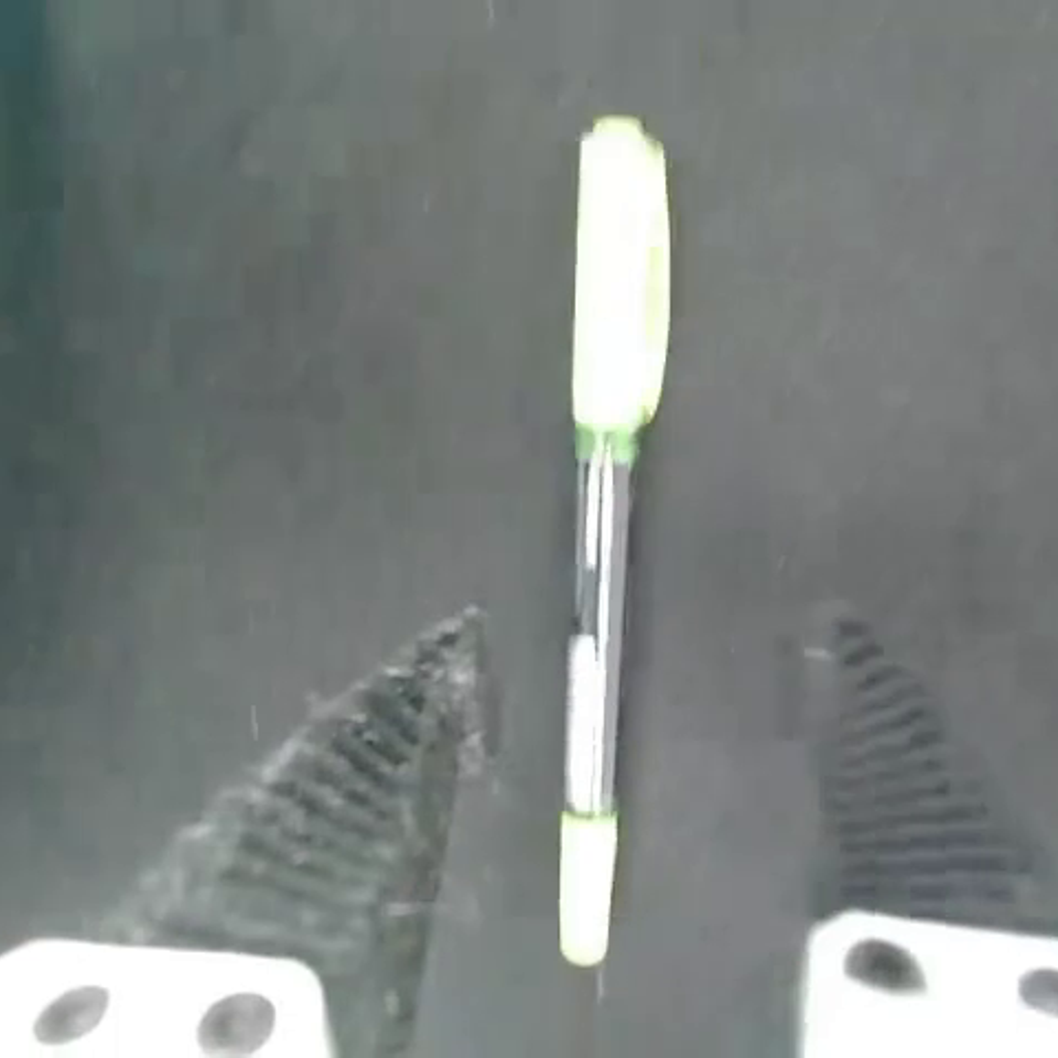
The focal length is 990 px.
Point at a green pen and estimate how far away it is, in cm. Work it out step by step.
Location: (607, 552)
Edges: (603, 962), (627, 118)
Size in pixels = √((627 - 603)² + (962 - 118)²) = 844 px
Real size ≈ 15.7 cm
Depth = focal length × real size / size in pixels = 990 × 15.7 / 844 = 18.4 cm
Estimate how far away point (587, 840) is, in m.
0.190
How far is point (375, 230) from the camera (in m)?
0.165
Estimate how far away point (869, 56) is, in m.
0.167
